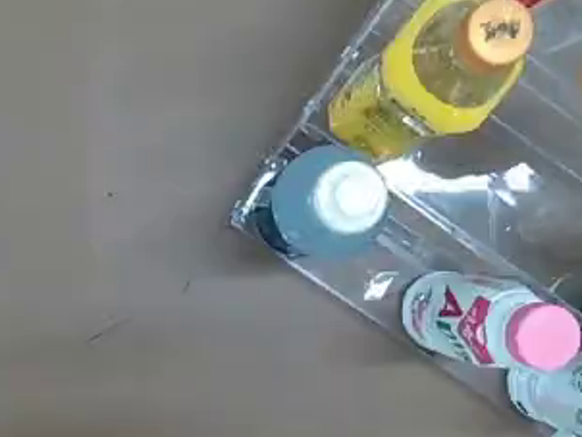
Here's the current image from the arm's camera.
The cap at column 544, row 334 measures 41 mm across.
Along the camera's viewing axis, the cap at column 544, row 334 is 435 mm out.
Looking through the camera, the blue bottle is about 407 mm away.
